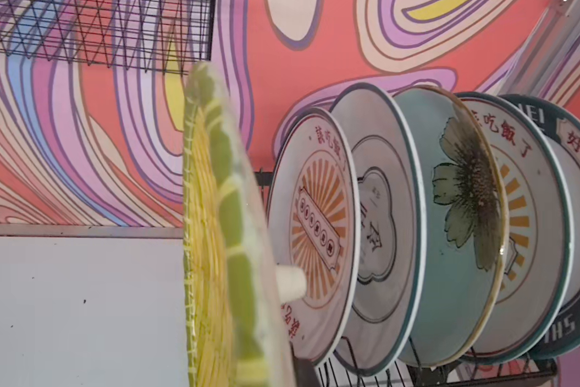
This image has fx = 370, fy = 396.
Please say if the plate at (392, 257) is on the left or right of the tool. Pretty sure it's right.
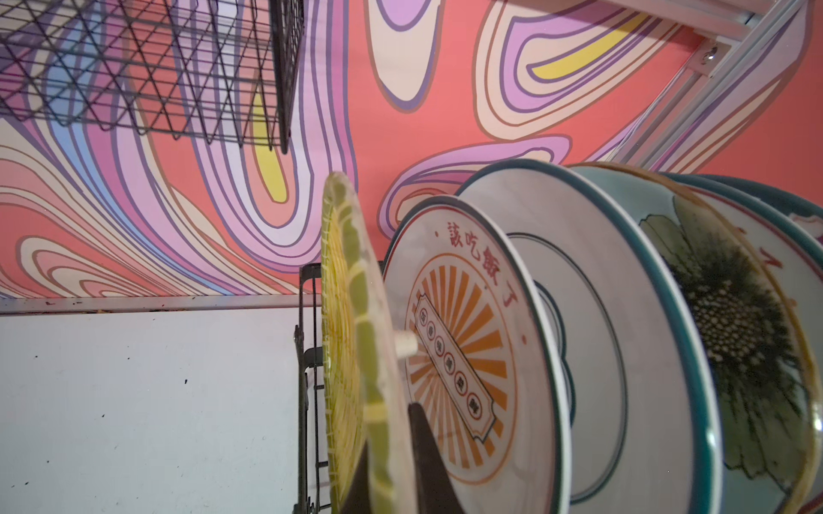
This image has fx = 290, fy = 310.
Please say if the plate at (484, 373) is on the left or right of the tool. Pretty sure it's right.
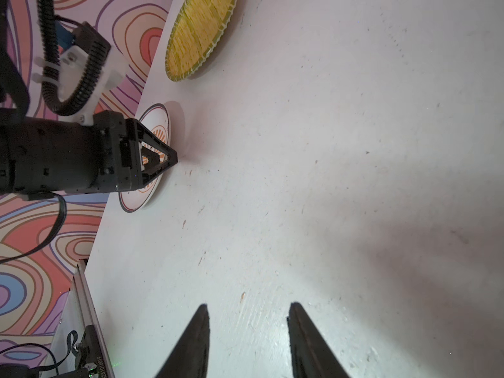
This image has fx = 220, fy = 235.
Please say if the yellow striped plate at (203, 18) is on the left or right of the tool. Pretty sure it's left.
